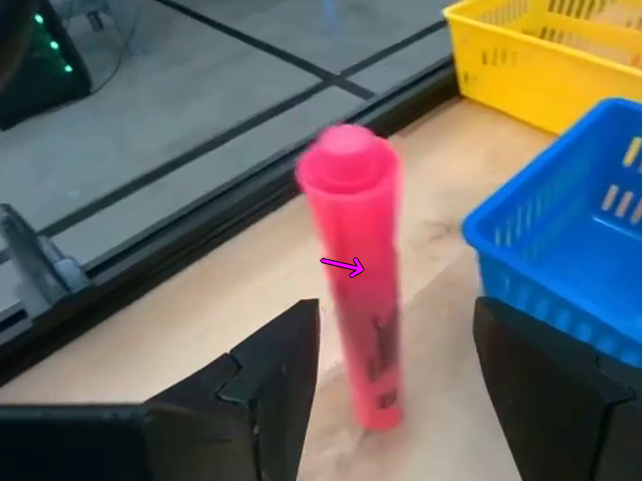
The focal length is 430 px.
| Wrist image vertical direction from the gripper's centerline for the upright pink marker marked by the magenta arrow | Up. |
